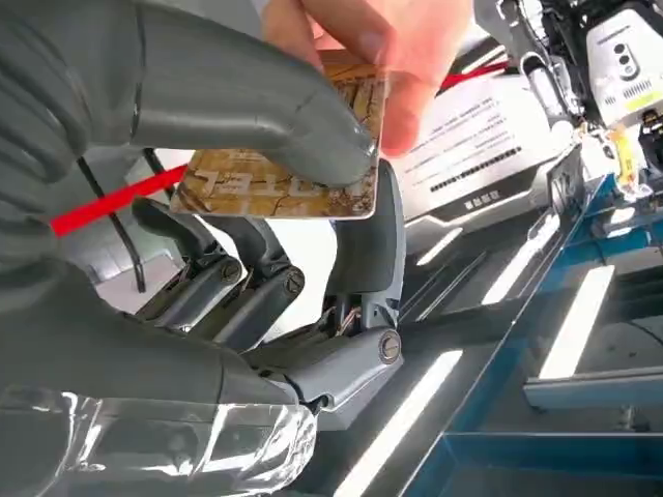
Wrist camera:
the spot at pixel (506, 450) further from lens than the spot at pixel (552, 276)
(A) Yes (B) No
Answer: B
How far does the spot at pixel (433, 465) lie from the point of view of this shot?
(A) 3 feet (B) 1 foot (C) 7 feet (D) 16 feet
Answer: C
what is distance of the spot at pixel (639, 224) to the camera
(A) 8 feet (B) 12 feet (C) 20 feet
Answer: B
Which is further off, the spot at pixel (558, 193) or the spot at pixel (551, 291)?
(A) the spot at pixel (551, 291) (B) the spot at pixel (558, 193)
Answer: B
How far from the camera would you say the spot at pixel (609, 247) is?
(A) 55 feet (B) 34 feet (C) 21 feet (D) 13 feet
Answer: D
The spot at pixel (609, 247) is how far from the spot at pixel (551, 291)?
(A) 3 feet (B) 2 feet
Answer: A
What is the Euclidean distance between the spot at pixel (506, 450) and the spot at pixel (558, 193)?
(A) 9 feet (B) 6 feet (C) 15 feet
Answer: A
